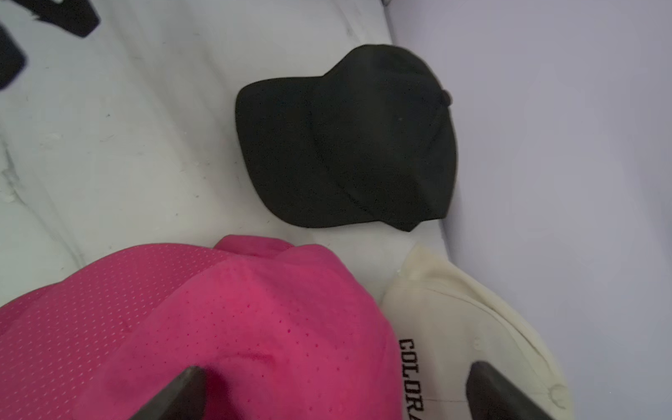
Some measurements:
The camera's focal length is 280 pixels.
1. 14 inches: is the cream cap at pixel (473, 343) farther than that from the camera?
No.
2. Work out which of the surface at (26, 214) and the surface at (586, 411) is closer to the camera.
The surface at (26, 214).
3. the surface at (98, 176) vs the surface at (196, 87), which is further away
The surface at (196, 87).
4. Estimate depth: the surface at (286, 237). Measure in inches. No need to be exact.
12 inches.
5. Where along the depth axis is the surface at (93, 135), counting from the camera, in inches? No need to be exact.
10 inches.
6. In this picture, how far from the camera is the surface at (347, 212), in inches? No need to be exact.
12 inches.
